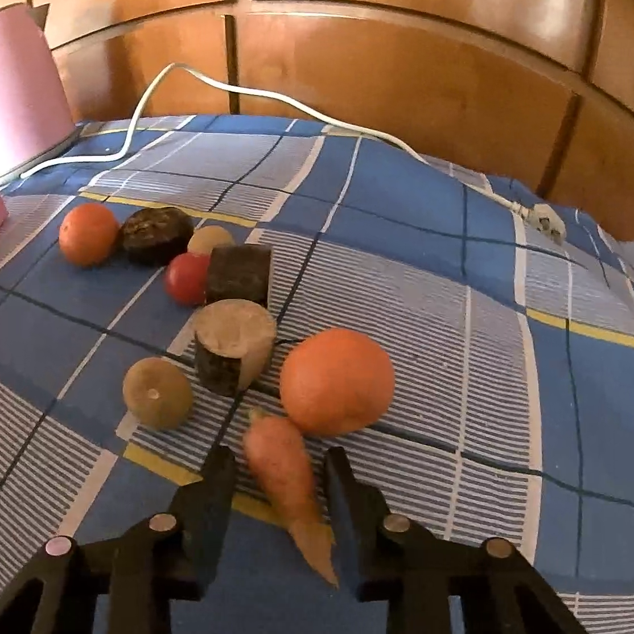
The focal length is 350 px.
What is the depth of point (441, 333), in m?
0.162
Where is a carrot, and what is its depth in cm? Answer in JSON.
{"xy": [278, 457], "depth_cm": 10.8}
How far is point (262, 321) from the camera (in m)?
0.137
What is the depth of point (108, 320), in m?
0.162
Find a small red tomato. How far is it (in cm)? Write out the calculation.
Pixel: (186, 272)
Edge pixels: (182, 304), (189, 252)
Size in pixels = √((189 - 182)² + (304 - 252)²) = 52 px
Physical size ≈ 2.5 cm
Distance = focal length · physical size / size in pixels = 350 · 2.5 / 52 = 16.8 cm
